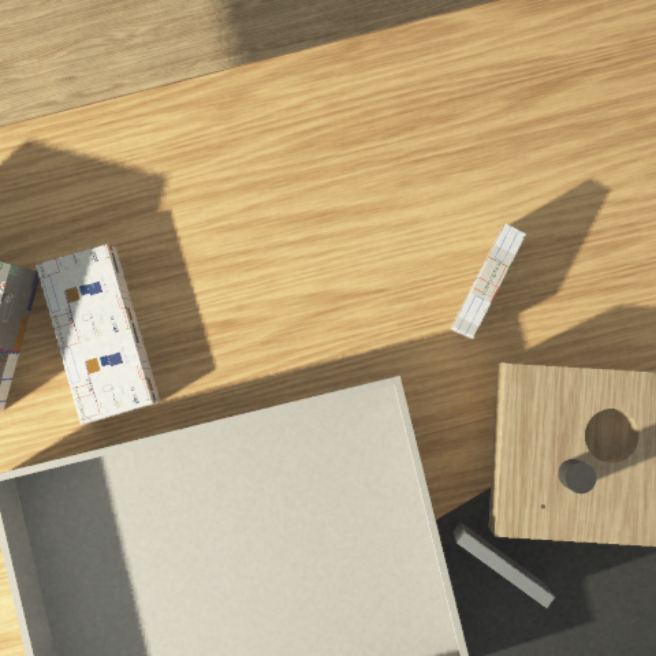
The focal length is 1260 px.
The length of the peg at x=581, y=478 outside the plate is 44 mm.
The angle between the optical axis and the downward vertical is 3 deg.
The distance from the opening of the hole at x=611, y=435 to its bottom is 30 mm.
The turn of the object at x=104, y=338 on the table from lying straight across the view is 74 deg.
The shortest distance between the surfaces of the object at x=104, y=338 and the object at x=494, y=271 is 268 mm.
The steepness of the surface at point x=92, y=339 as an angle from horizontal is 0 deg.
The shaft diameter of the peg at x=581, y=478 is 25 mm.
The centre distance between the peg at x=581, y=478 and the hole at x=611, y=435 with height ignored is 46 mm.
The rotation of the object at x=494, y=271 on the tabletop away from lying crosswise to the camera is 63 deg.
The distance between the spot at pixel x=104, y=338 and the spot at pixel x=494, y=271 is 343 mm.
